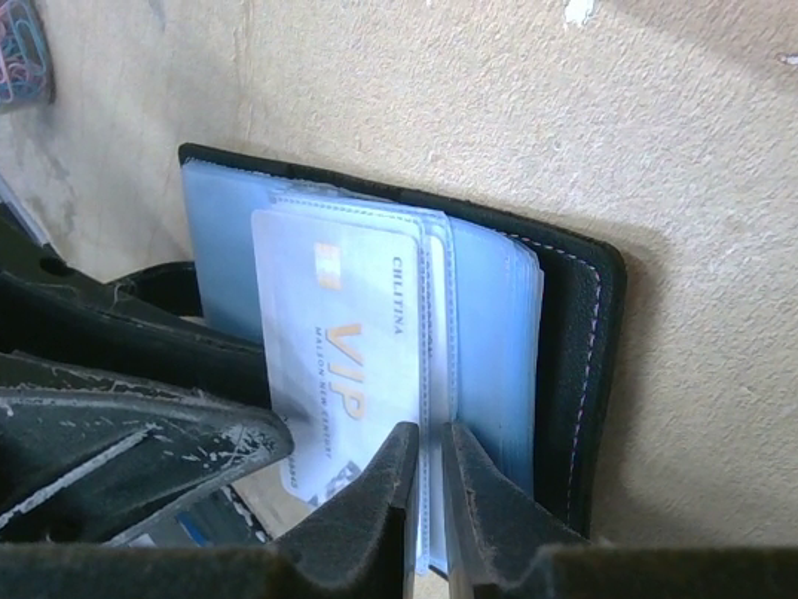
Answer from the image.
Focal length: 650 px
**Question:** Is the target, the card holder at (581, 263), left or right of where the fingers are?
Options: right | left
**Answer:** right

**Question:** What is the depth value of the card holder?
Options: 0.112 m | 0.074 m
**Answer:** 0.112 m

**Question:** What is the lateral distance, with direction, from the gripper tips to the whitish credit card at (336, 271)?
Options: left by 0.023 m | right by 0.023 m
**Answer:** left by 0.023 m

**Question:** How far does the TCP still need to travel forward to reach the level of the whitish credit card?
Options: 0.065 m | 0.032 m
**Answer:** 0.032 m

